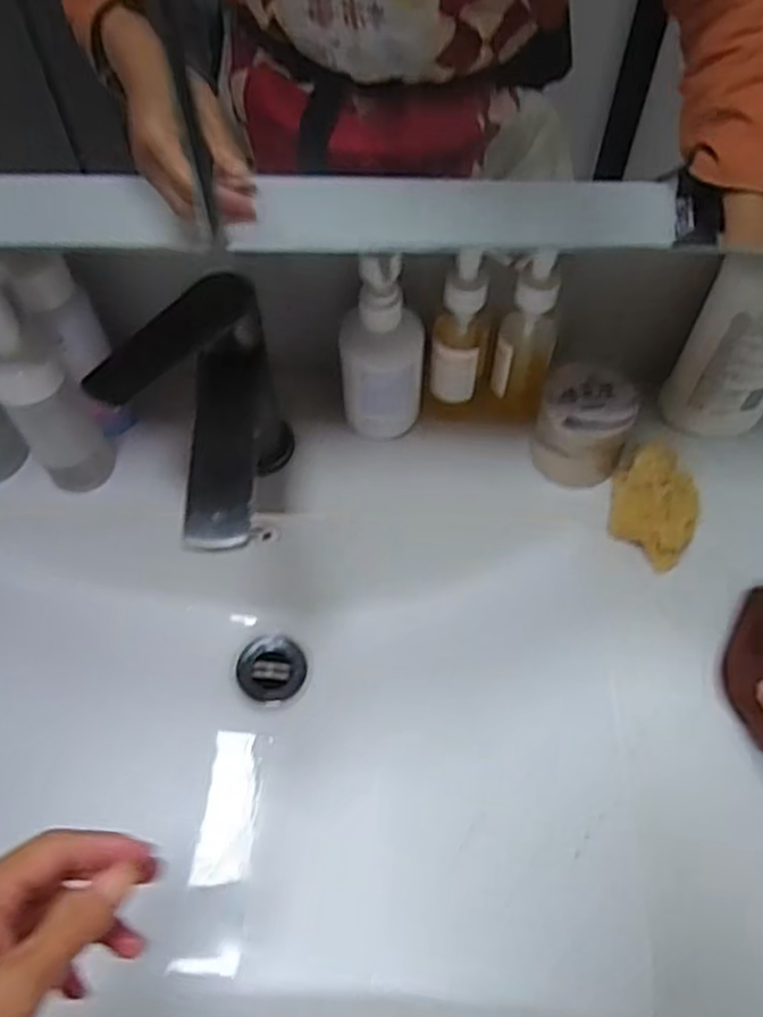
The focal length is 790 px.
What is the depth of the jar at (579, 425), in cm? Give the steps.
Endpoints: (584, 362), (584, 488)
True span ≈ 9.0 cm
Span in pixels = 488 − 362 = 126 px
Distance = focal length × true span / span in pixels = 790 × 9.0 / 126 = 56.4 cm
